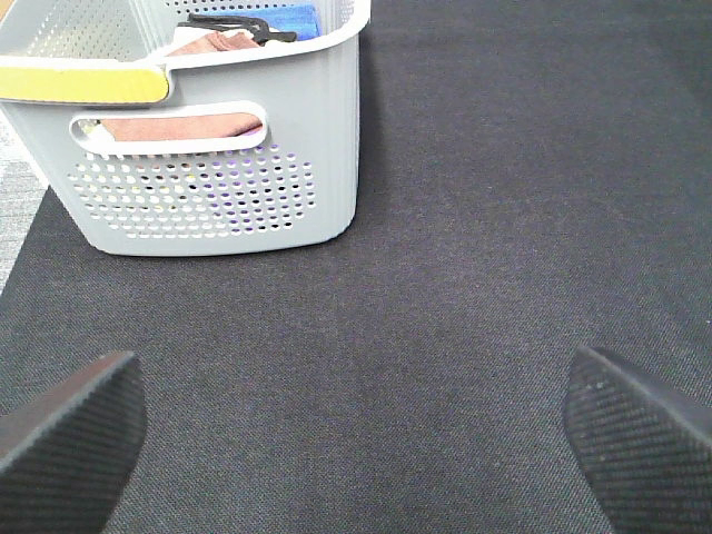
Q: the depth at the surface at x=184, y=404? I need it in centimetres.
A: It's 36.7 cm away.
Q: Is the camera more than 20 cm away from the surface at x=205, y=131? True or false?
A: True.
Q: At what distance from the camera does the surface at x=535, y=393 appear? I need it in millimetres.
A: The depth is 364 mm.
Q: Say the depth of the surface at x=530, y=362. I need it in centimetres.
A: Close to 37.8 cm.
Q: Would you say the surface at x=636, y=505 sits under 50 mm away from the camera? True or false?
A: False.
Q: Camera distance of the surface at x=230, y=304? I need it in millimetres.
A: 417 mm, roughly.
